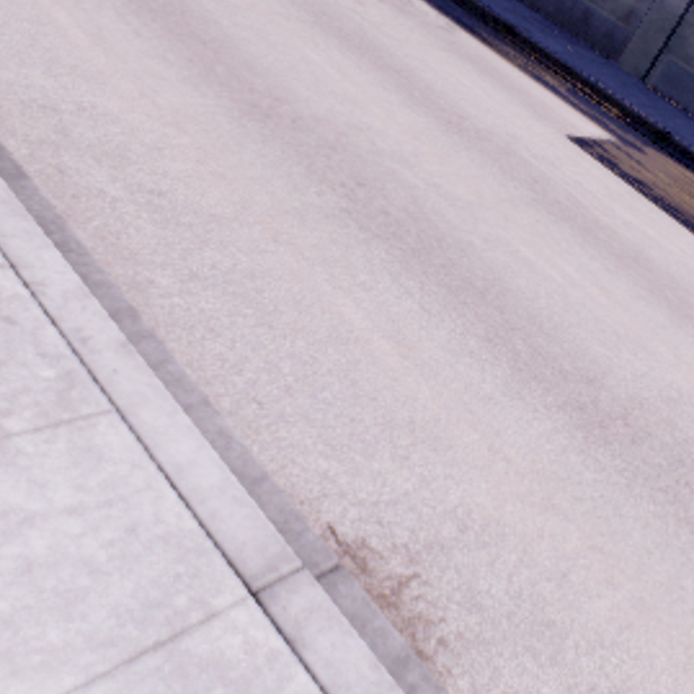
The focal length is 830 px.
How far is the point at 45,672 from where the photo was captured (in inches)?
137

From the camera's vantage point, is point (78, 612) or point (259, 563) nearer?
point (78, 612)

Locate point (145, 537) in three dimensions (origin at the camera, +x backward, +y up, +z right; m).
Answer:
(-4.10, -0.84, -0.88)

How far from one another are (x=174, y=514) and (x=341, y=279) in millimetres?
3277

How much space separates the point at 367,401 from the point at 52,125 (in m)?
3.63

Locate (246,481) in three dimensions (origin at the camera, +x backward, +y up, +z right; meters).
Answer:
(-4.87, -0.71, -0.52)

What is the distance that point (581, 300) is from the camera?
8892 mm

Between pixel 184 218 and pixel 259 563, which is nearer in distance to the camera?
pixel 259 563

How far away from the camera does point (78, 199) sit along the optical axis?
646cm

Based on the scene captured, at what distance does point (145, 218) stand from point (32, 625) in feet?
12.2

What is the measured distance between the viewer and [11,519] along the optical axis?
12.8 ft

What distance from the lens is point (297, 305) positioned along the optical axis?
21.5 feet

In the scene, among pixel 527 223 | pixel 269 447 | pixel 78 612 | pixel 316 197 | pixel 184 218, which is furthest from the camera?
pixel 527 223

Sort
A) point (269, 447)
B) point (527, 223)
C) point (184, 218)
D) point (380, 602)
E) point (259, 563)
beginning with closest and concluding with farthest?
point (259, 563)
point (380, 602)
point (269, 447)
point (184, 218)
point (527, 223)

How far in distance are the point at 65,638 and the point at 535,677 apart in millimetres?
2489

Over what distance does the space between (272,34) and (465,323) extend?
6314 millimetres

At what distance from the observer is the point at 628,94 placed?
757 inches

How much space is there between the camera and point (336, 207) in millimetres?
8150

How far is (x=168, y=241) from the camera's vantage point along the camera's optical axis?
21.4ft

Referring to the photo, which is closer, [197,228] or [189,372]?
[189,372]

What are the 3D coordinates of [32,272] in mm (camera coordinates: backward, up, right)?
(-5154, 485, -1811)

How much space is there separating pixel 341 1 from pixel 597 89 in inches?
271

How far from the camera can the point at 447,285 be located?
7.86 m
